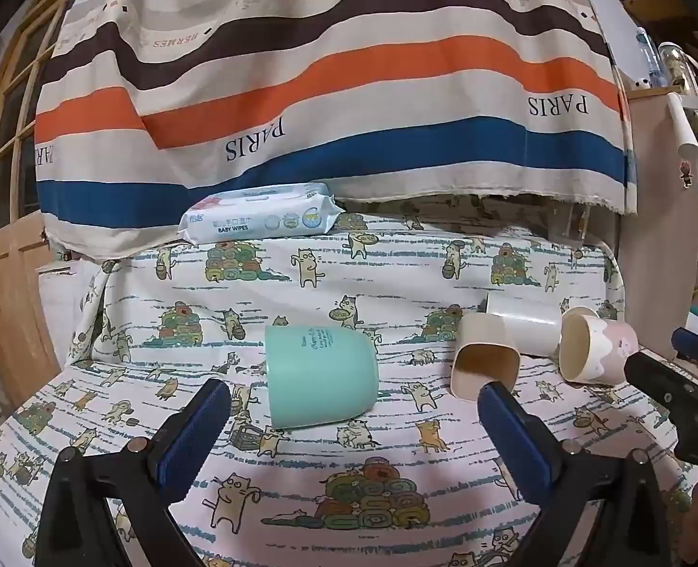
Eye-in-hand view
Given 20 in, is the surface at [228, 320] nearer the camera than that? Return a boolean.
true

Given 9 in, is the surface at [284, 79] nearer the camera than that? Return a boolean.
false

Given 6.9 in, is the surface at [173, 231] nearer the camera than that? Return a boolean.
false

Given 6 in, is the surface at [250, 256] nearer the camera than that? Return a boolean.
false

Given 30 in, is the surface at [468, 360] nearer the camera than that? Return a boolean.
true

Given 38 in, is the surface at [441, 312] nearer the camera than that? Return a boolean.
true

